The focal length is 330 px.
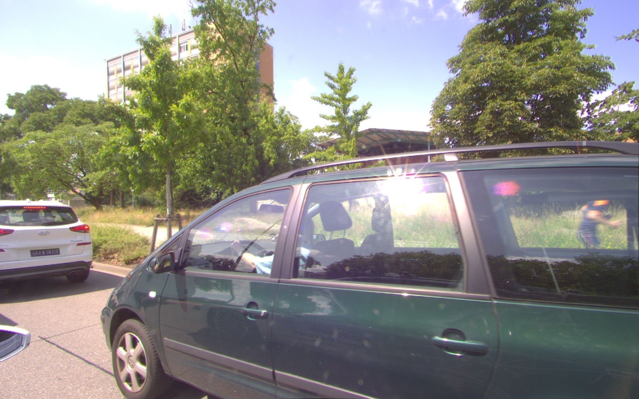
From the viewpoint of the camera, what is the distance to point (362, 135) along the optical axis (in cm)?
1655

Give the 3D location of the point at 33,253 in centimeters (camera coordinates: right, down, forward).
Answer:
(-490, 79, 560)

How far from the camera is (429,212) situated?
1503mm

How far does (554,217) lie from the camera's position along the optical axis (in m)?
1.30

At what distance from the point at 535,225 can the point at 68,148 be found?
33.2 m

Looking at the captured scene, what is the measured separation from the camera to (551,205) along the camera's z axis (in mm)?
1323

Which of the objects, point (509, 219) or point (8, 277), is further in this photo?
point (8, 277)

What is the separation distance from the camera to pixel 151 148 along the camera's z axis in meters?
7.32

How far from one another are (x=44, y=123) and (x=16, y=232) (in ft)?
198

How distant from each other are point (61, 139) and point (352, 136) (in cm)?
2558

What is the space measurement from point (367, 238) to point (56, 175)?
36.8 m

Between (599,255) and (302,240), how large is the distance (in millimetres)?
2523

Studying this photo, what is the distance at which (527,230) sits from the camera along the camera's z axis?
1.28 m

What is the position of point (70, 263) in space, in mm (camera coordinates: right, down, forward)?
(-4562, 1025, 5968)

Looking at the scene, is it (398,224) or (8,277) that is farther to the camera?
(8,277)

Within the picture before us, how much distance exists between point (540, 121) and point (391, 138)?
28203mm

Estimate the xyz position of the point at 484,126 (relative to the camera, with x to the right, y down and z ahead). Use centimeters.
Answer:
(663, -304, 1313)

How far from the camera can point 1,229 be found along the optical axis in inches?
210

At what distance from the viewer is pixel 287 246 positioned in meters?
3.54

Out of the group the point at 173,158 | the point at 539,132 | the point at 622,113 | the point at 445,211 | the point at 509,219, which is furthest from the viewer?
the point at 622,113

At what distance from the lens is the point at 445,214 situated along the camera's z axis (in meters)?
1.47

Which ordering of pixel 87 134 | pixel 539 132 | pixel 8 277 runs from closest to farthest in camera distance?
pixel 8 277 → pixel 539 132 → pixel 87 134

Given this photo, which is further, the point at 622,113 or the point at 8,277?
the point at 622,113
